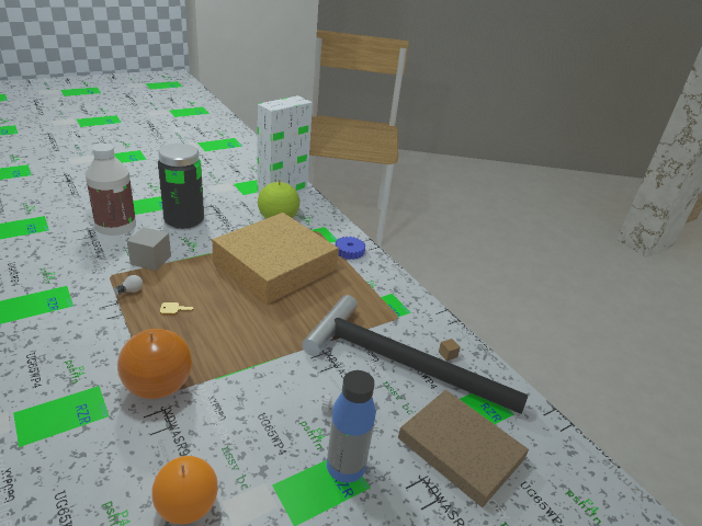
Between the gear at column 350, row 248 and the bottle at column 351, row 427, which is further from where the shot was taken?
A. the bottle
B. the gear
-> B. the gear
checking depth order, the spot at column 541, row 377 or the box at column 463, row 446 nearer the camera?
A. the spot at column 541, row 377
B. the box at column 463, row 446
-> B. the box at column 463, row 446
Compared to the spot at column 372, row 411, how much farther from the lens is the spot at column 103, row 241?
A. 35.5cm
B. 19.9cm
C. 11.2cm
-> A. 35.5cm
Is the distance from the camera to the spot at column 398, row 235 smaller than the distance from the camera to the spot at column 231, row 221?
A. No
B. Yes
-> A. No
What's the distance to the spot at column 200, row 465 from the camera position?
A. 105.7cm
B. 51.9cm
-> B. 51.9cm
Is distance camera to the spot at column 420, row 262 smaller than 160cm?
A. Yes
B. No
-> B. No
